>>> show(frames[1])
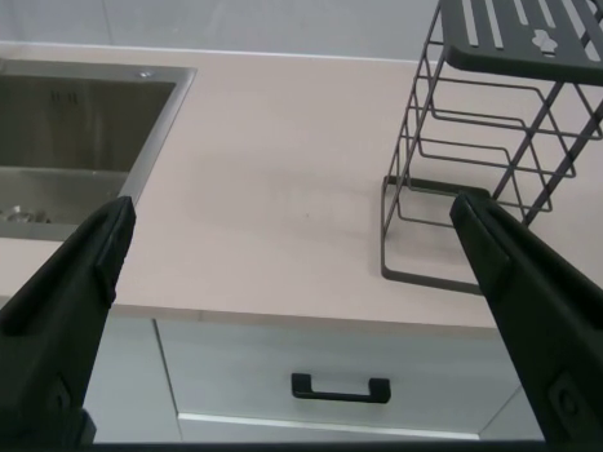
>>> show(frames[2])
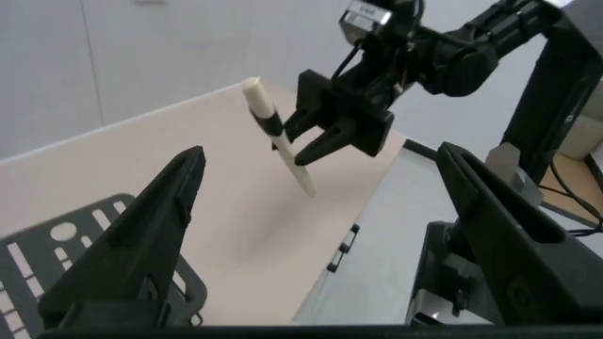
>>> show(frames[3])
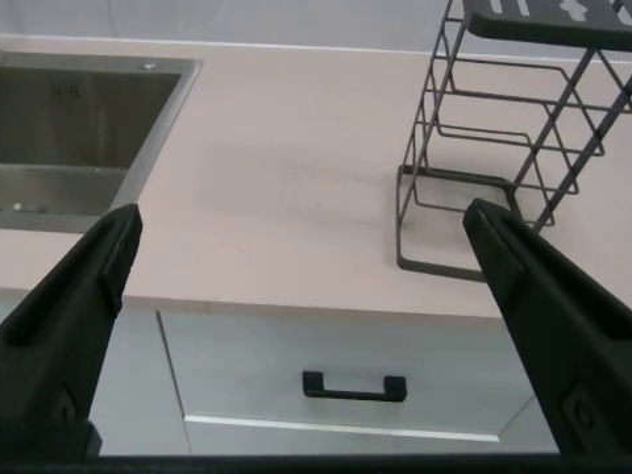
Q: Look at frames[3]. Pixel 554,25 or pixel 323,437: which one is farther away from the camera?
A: Pixel 323,437, it's more distant.
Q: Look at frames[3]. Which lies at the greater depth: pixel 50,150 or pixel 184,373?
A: My answer is pixel 50,150.
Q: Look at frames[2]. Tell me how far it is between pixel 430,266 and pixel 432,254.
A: The distance is about 2.4cm.
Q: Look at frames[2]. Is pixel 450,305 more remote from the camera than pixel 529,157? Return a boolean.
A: True
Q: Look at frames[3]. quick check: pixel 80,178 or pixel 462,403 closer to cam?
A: Closer: pixel 462,403
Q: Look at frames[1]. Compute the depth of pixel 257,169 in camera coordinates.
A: I'd estimate 46.7cm.
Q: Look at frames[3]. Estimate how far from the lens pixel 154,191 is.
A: Roughly 39.9cm.
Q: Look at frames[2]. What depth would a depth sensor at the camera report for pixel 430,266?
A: I'd say 48.8cm.
